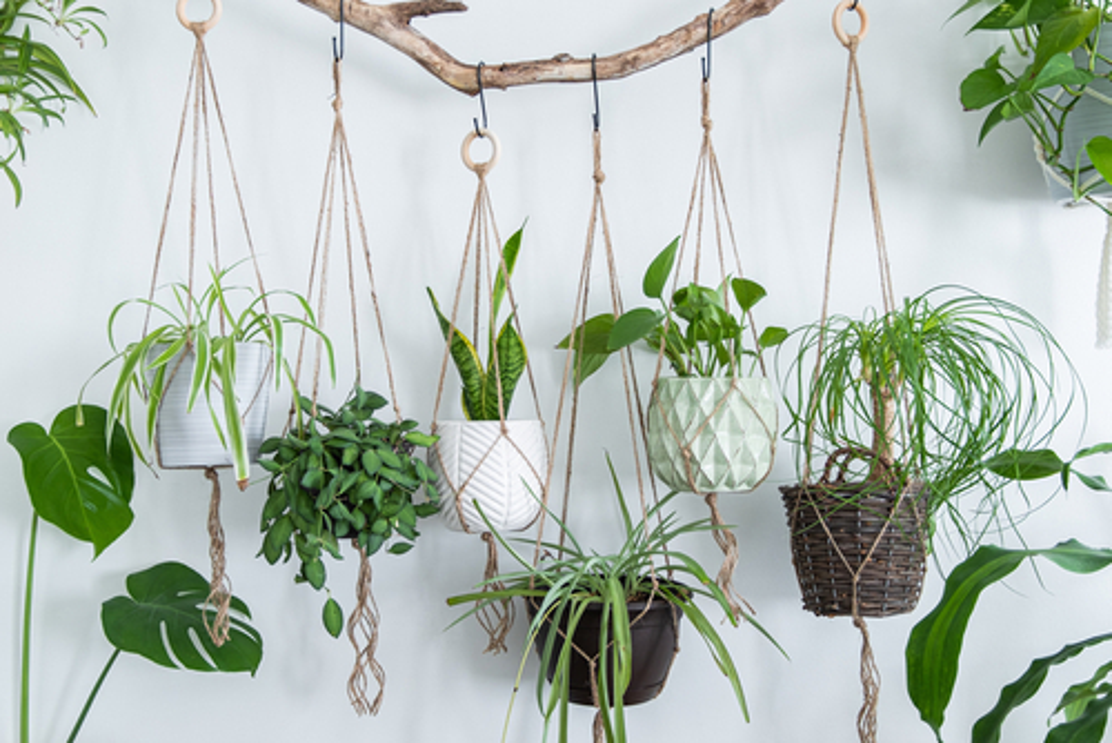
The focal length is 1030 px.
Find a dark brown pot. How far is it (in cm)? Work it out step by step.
Location: (643, 652)
Opposite edges: (539, 652), (679, 641)
Apparent span = √((679 - 539)² + (652 - 641)²) = 140 px
Physical span ≈ 15.8 cm
Distance = focal length · physical span / apparent span = 1030 · 15.8 / 140 = 116.2 cm
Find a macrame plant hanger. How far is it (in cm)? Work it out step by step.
Location: (739, 388)
Opposite edges: (708, 14), (735, 615)
Apparent span = √((735 - 708)² + (615 - 14)²) = 602 px
Physical span ≈ 68.3 cm
Distance = focal length · physical span / apparent span = 1030 · 68.3 / 602 = 116.9 cm
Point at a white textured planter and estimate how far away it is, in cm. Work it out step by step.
Location: (712, 432)
Opposite edges: (650, 437), (775, 430)
Apparent span = √((775 - 650)² + (437 - 430)²) = 125 px
Physical span ≈ 14.1 cm
Distance = focal length · physical span / apparent span = 1030 · 14.1 / 125 = 116.2 cm
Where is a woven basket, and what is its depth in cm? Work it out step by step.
Location: (855, 548)
Opposite edges: (783, 501), (921, 586)
Apparent span = √((921 - 783)² + (586 - 501)²) = 162 px
Physical span ≈ 18.1 cm
Distance = focal length · physical span / apparent span = 1030 · 18.1 / 162 = 115.1 cm
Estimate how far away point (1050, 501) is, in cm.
131.1
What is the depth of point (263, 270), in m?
1.384
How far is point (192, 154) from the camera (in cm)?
139.8
